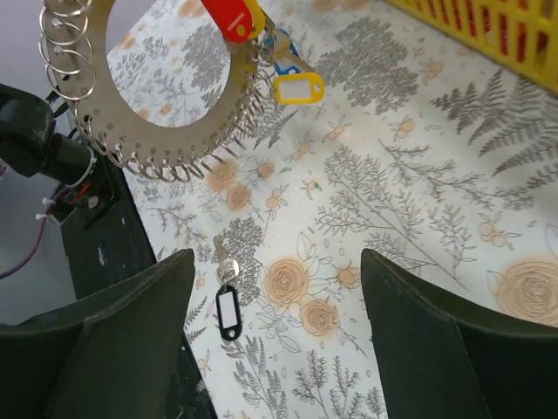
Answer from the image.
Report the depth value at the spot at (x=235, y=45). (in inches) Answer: 8.4in
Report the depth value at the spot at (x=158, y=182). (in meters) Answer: 0.422m
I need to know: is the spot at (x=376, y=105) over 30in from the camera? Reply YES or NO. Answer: NO
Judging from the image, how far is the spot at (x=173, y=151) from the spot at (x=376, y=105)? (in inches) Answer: 7.3in
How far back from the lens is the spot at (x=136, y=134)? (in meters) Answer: 0.205m
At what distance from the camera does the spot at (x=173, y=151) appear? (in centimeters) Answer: 22.1cm
